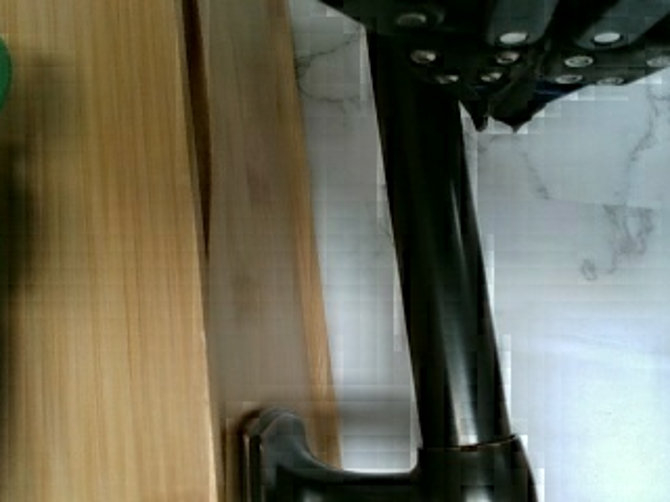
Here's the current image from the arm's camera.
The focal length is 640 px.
(1) What's the camera's distance to point (x=574, y=408)? In centimeters, please.
Solution: 21.4 cm
(2) What distance is point (x=306, y=40) from the camera at? In centimeters, please.
Solution: 24.3 cm
(3) between point (x=608, y=375) and point (x=128, y=431) which is further from camera
Solution: point (x=608, y=375)
(4) So how far away from us is point (x=543, y=174) in this picture? In centimeters, please.
Solution: 22.5 cm
(5) Which sits in front relative to the camera, point (x=45, y=30) or point (x=333, y=195)?
Solution: point (x=45, y=30)
(6) Can you estimate how far point (x=543, y=174) is from point (x=608, y=375)? In centimeters, please.
Solution: 7.2 cm
(7) Tell me how far it is between point (x=128, y=431) and point (x=45, y=30). In centimeters, please.
Solution: 7.8 cm
